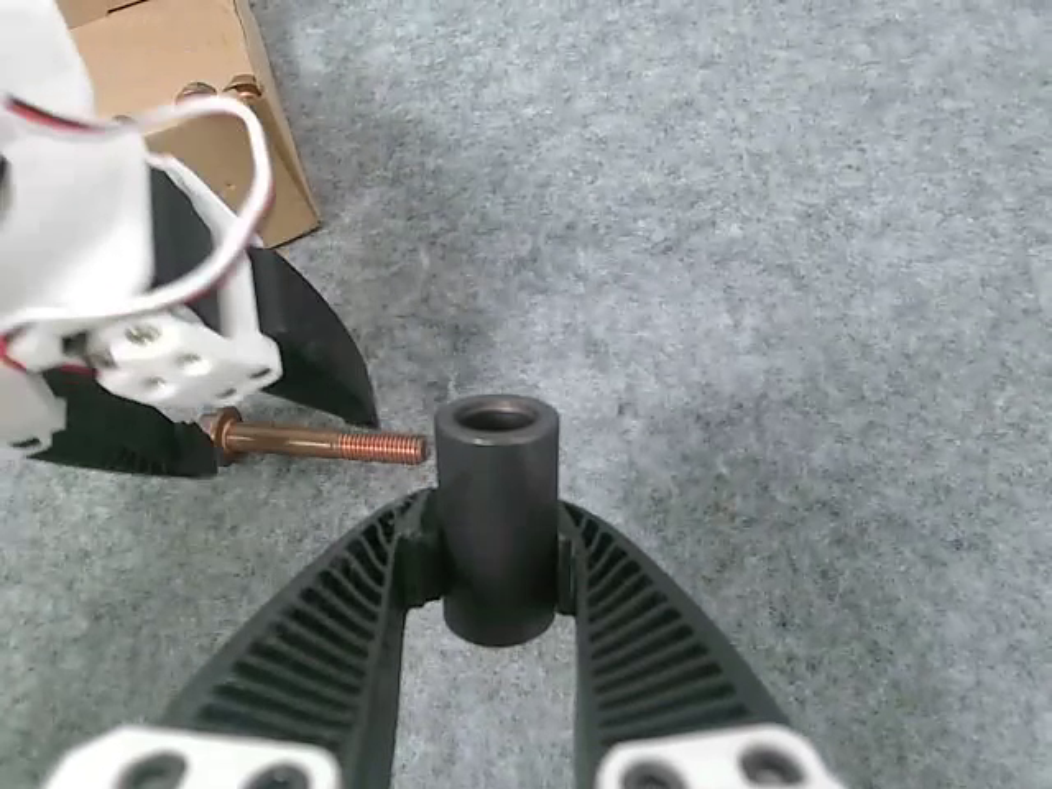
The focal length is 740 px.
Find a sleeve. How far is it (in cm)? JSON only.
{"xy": [498, 484], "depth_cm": 11.6}
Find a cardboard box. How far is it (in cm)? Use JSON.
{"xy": [181, 50], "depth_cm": 35.1}
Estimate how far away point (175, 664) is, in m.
0.23
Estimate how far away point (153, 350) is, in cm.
14.0
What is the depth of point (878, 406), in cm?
24.1
